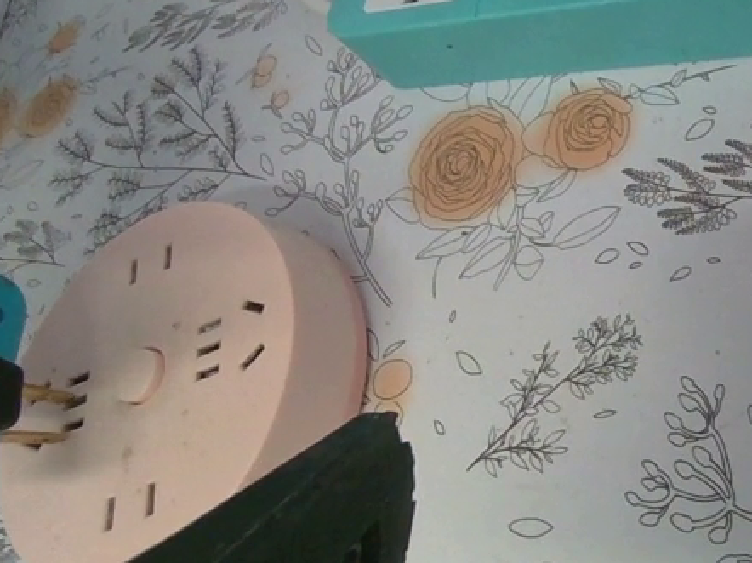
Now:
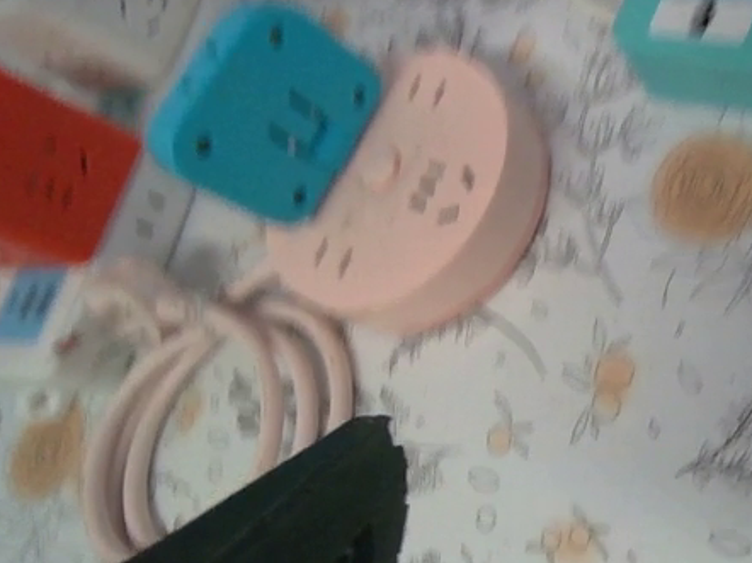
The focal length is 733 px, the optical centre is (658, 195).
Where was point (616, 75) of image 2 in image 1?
[361, 74]
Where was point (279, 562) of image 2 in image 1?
on the gripper
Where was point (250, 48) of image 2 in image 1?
out of view
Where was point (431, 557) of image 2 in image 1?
out of view
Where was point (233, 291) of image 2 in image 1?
out of view
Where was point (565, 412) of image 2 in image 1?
hidden
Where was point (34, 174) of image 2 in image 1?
out of view
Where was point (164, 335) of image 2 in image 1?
out of view
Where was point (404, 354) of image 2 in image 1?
hidden
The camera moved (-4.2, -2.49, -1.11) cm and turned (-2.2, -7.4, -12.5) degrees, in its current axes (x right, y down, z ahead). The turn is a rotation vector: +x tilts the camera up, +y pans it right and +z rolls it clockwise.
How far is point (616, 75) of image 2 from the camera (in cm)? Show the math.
Match in image 1: (361, 74)
Lens distortion: small
Corrected for the turn = (361, 74) rotated by (2.2, 7.4, 12.5) degrees = (498, 1)
Shift in x = 498 - 616 = -118 px
Pixels from centre = 498 - 658 = -160 px
Depth = (focal length × move right - pixels from centre × move ahead) / shift = (733 × (-4.2) - (-160) × (-1.11)) / (-118) = (-3078.6 - 177.6) / (-118) = -3256.2 / (-118) = 27.6 cm
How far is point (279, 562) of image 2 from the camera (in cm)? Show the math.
Match in image 1: it moves with the camera, so can't triangulate
Depth ≈ 6.9 cm
